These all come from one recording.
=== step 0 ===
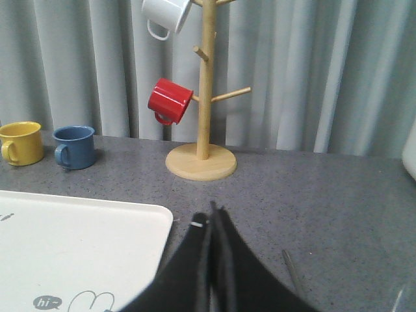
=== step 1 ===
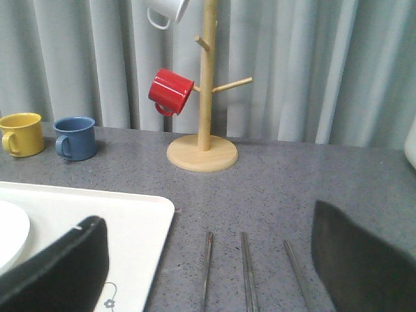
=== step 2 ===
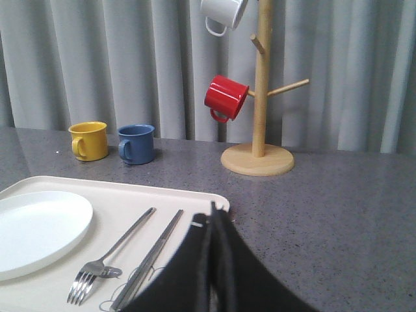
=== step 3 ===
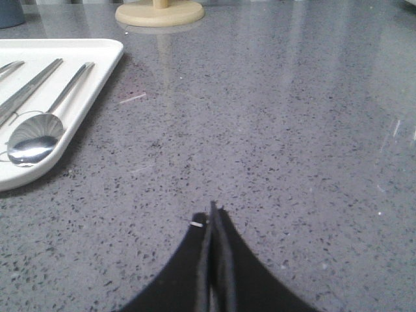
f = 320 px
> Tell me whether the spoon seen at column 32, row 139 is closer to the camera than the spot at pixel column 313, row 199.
Nope.
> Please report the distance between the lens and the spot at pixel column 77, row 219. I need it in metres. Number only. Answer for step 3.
0.181
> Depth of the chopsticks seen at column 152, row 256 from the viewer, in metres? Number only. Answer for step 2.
0.391
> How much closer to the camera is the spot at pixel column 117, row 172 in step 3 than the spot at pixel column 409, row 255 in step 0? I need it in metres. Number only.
0.242
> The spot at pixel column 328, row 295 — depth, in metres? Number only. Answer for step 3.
0.144
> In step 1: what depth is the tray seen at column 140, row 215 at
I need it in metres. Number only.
0.486
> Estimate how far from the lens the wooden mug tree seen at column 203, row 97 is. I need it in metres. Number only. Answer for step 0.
0.614
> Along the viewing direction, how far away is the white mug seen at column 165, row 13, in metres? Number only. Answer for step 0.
0.527
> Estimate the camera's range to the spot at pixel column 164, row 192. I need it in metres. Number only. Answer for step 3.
0.198
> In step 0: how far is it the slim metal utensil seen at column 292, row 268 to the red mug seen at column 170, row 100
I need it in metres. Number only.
0.355
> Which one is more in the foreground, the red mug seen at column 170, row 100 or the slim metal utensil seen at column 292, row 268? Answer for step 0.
slim metal utensil
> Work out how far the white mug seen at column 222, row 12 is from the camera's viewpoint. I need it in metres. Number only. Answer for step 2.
0.548
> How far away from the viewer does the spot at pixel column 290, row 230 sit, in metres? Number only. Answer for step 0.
0.495
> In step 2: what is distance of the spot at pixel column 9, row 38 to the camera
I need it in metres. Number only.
0.822
